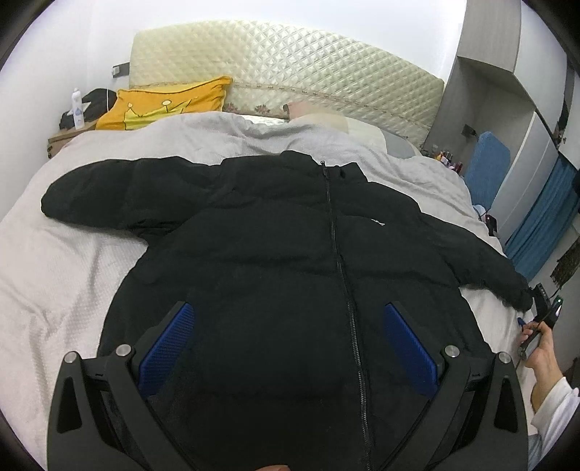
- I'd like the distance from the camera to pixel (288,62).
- 78.9cm.
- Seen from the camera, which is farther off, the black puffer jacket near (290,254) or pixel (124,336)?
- The black puffer jacket near (290,254).
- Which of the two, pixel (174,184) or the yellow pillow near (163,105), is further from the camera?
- The yellow pillow near (163,105).
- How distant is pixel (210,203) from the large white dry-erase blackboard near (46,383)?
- No large white dry-erase blackboard visible.
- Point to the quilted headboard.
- (290,69)
